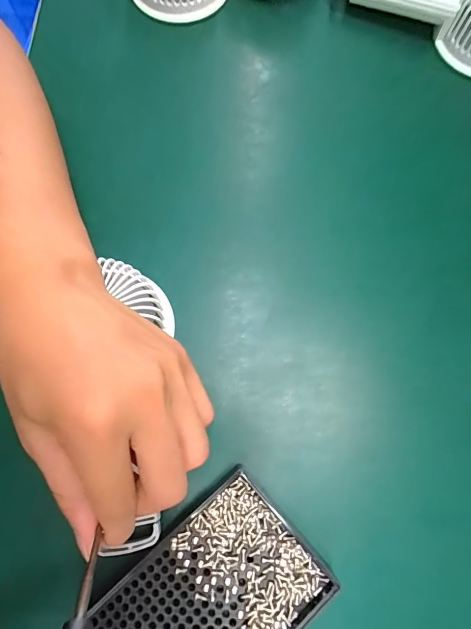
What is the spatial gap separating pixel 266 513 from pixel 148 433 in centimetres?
11.4

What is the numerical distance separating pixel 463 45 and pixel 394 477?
60.5 centimetres

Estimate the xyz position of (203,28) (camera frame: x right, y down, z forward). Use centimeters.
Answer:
(-3.0, -25.3, 35.4)

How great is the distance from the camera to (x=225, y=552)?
0.672ft

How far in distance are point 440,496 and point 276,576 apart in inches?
20.42

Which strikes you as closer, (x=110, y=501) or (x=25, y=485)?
(x=110, y=501)

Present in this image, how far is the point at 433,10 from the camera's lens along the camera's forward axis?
33.5cm

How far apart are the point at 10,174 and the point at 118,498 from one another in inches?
6.89

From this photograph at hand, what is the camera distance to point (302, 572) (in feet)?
0.661

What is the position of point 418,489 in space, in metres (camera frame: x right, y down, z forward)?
(0.317, 0.311, 0.598)

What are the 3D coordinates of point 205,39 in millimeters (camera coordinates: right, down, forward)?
(-29, -247, 359)

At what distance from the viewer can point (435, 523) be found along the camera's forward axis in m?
0.571

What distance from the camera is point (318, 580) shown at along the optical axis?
201 millimetres

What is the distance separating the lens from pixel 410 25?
0.343 meters

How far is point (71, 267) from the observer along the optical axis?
0.187 metres

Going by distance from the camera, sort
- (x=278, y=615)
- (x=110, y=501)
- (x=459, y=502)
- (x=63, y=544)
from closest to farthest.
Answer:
(x=110, y=501) < (x=278, y=615) < (x=63, y=544) < (x=459, y=502)

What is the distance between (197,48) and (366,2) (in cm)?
15.2

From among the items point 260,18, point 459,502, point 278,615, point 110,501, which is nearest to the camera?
point 110,501

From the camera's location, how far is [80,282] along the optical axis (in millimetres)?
184

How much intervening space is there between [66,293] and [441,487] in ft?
2.191

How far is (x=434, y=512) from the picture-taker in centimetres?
57.7

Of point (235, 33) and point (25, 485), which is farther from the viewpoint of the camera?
point (235, 33)

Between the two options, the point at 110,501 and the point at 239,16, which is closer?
the point at 110,501
